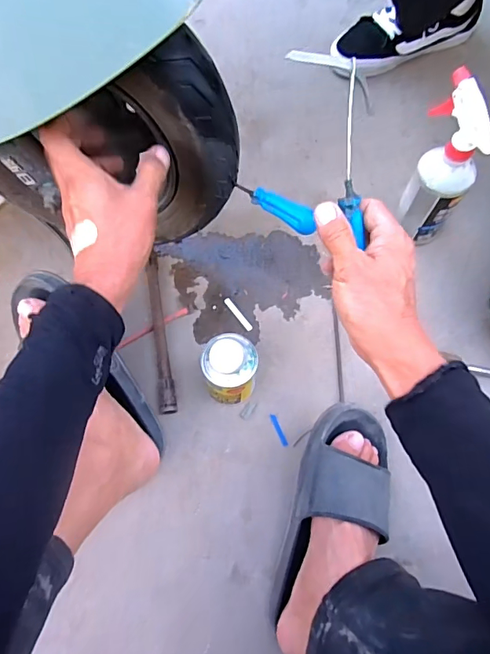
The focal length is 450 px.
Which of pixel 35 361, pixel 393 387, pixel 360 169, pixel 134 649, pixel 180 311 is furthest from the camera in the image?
pixel 360 169

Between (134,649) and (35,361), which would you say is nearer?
(35,361)

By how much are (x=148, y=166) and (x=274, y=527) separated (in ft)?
1.383

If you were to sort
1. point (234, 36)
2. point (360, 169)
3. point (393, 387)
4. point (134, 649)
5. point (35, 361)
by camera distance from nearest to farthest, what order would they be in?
point (35, 361) → point (393, 387) → point (134, 649) → point (360, 169) → point (234, 36)

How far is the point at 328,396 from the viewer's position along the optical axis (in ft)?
1.906

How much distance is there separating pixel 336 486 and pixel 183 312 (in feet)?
1.011

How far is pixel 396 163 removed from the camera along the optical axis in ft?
2.351

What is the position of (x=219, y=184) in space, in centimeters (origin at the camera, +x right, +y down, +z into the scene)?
(-2.7, -14.6, 46.9)

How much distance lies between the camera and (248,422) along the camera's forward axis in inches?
22.51

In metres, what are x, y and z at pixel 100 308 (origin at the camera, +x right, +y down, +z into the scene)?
(-0.110, -0.014, 0.337)

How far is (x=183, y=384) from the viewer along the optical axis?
59.2 centimetres

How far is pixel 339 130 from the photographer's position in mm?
726

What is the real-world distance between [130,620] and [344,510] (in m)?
0.277

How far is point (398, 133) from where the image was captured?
721 millimetres

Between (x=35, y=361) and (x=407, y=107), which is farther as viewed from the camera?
(x=407, y=107)

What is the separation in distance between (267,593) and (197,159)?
0.477 metres

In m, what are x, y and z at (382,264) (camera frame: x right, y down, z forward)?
(0.106, -0.048, 0.353)

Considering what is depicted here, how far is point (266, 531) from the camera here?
0.526 meters

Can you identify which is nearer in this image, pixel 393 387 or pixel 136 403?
pixel 393 387

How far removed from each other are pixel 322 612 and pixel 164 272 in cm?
46.3

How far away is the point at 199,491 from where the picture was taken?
54.2cm

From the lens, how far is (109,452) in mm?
457

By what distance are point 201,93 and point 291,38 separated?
1.731 feet
